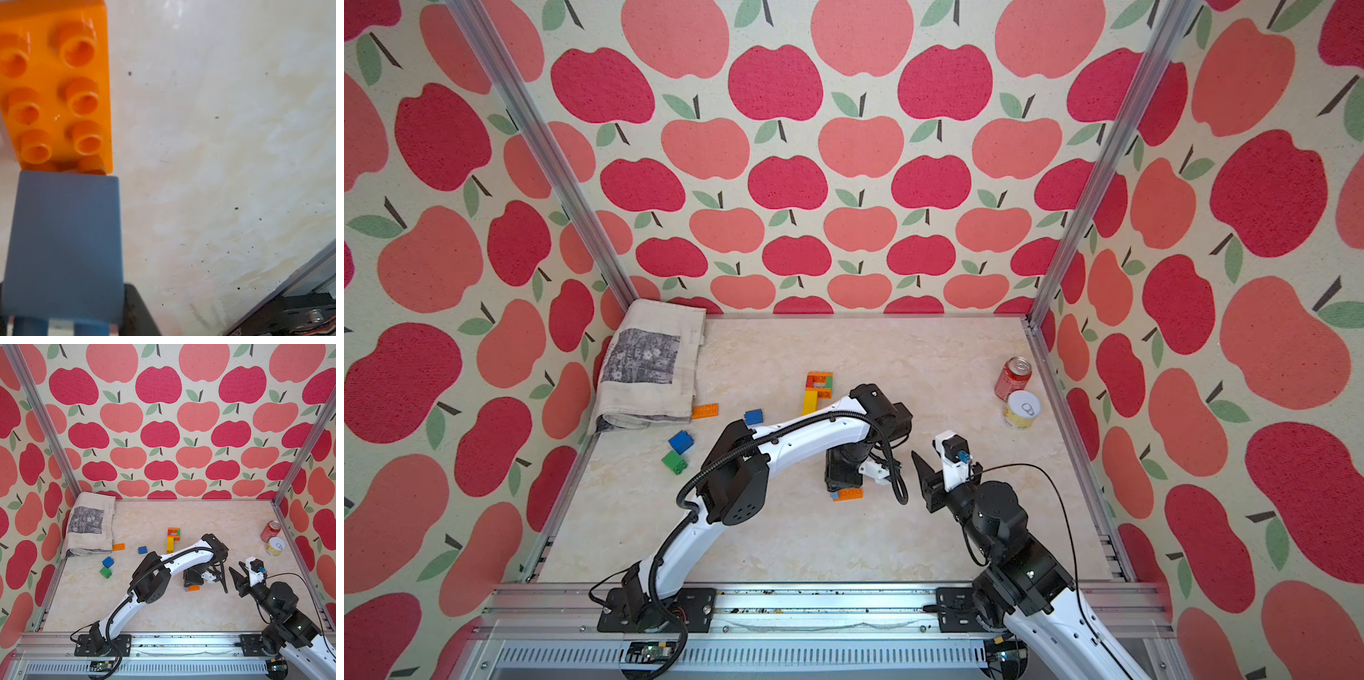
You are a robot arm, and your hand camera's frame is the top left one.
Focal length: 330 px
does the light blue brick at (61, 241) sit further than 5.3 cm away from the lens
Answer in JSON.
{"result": true}

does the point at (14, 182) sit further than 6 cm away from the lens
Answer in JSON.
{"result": true}

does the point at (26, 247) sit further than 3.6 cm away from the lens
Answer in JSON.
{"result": true}

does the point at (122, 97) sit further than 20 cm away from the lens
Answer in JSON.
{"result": false}

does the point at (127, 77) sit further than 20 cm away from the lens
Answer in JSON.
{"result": false}

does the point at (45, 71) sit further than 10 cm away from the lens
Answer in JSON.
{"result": false}

